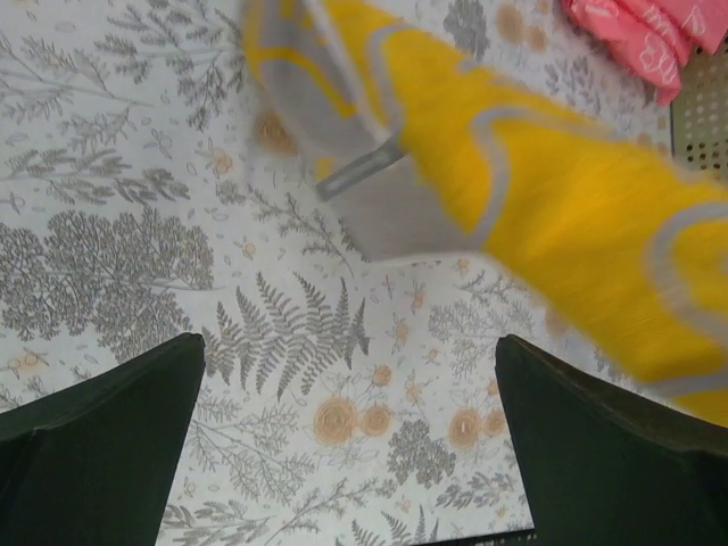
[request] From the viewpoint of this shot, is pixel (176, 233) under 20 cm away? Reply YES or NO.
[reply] NO.
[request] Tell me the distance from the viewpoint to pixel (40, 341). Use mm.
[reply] 300 mm.
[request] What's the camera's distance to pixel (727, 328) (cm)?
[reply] 19.4 cm.
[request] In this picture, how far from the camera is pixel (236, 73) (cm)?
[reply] 36.0 cm.
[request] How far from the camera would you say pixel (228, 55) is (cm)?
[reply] 35.7 cm.
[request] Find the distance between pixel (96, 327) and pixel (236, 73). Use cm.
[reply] 20.5 cm.
